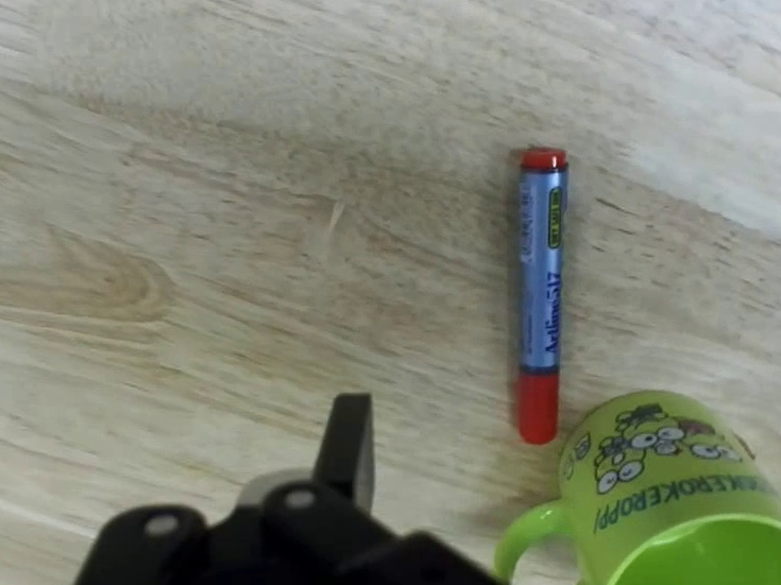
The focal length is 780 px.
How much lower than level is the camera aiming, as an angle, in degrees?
Around 71°.
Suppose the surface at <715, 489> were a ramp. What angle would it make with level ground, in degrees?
Around 89°.
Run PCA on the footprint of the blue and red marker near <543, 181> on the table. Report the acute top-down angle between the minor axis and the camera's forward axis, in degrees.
Around 87°.
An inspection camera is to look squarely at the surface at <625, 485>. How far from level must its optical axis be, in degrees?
Around 1°.
